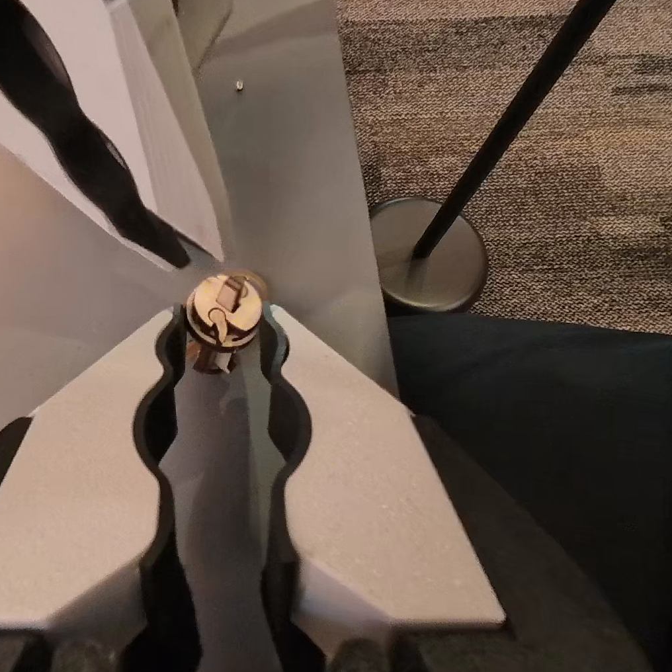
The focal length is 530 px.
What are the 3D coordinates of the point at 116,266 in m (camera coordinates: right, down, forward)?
(-0.076, -0.024, 0.169)

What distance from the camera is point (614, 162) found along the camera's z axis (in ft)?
3.868

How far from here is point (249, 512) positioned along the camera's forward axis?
15.0 centimetres

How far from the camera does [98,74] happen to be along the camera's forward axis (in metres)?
0.104

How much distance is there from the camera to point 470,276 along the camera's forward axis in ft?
3.195

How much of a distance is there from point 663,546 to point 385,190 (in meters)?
0.912

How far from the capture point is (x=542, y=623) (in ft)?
0.220

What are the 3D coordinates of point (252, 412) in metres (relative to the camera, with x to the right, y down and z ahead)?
(-0.028, 0.024, 0.161)

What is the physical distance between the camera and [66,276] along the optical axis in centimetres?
16.4

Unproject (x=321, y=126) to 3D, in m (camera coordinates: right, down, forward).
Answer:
(-0.009, -0.078, 0.207)

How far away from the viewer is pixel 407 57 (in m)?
1.180

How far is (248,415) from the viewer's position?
16.1 centimetres

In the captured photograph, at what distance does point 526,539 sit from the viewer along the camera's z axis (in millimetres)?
78
